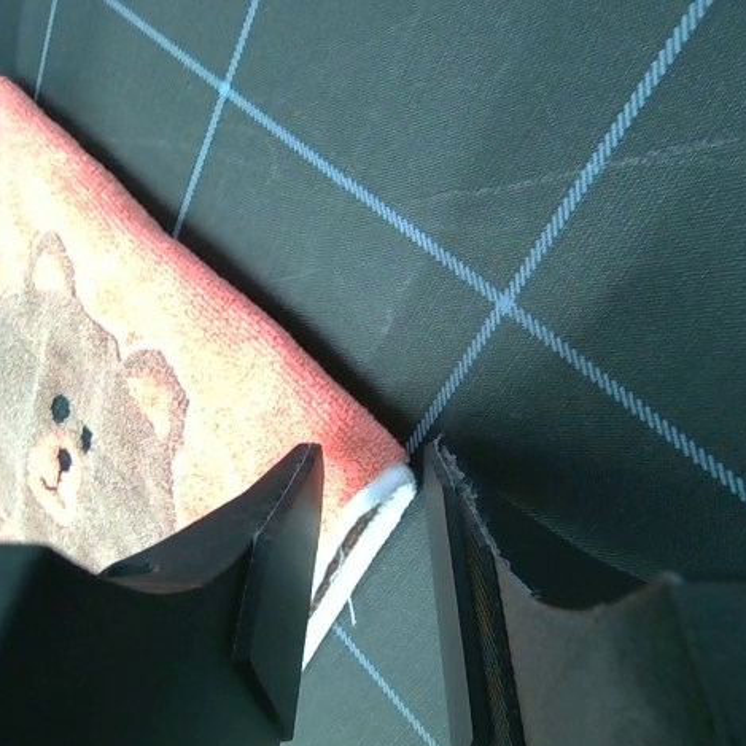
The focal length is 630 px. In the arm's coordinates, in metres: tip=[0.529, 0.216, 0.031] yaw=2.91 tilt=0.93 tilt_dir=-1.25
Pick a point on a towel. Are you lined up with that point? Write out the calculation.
Towel: pixel (115, 396)
Going straight down, the gripper lands at: (381, 453)
Gap right in the picture ≈ -0.113 m
Gap up in the picture ≈ 0.003 m
Picture right, in the arm's axes = (cos(yaw), sin(yaw)) = (cos(2.91), sin(2.91)) = (-0.973, 0.230)
Picture up, in the arm's axes = (-sin(yaw), cos(yaw)) = (-0.230, -0.973)
Move = gap right × picture right + gap up × picture up = -0.113 × (-0.973, 0.230) + 0.003 × (-0.230, -0.973) = (0.109, -0.029) m
Target = tip + move = (0.529, 0.216) + (0.109, -0.029) = (0.638, 0.187) m
Length of the move = √(0.109² + (-0.029)²) = 0.113 m
Lined up (within 0.02 m)? 0.113 ≥ 0.02, so no
